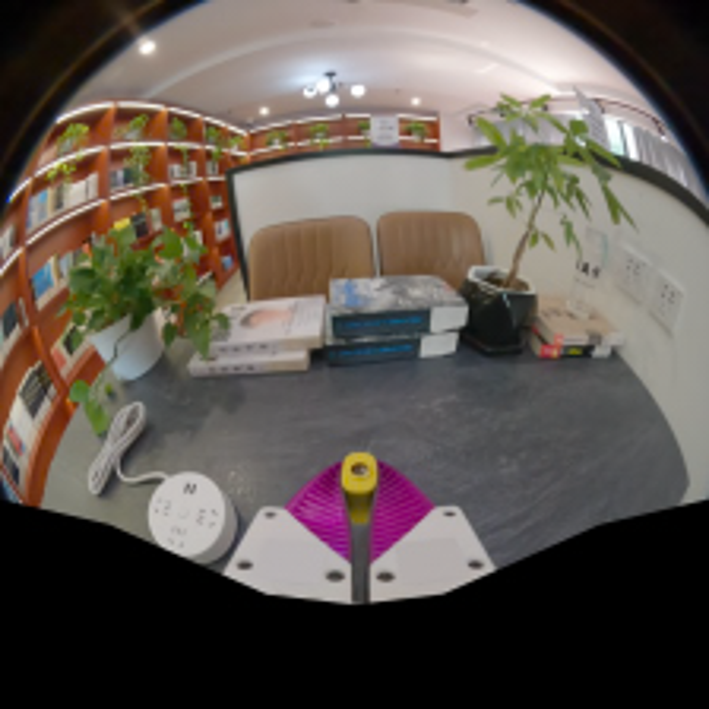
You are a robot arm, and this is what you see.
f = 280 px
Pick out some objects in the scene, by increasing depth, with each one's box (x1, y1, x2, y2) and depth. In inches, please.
1. white round power strip: [149, 472, 237, 563], 7.6 in
2. black plant pot: [459, 266, 535, 354], 14.9 in
3. thick blue-grey book: [329, 275, 468, 339], 15.3 in
4. white book: [187, 351, 310, 377], 16.1 in
5. white plant pot: [89, 313, 165, 380], 16.3 in
6. white book: [209, 294, 326, 354], 17.3 in
7. brown leather chair: [247, 215, 377, 301], 32.9 in
8. brown leather chair: [377, 212, 484, 288], 36.8 in
9. green leafy plant: [405, 120, 427, 139], 128.4 in
10. green leafy plant: [266, 130, 288, 149], 133.2 in
11. green leafy plant: [310, 123, 329, 149], 134.5 in

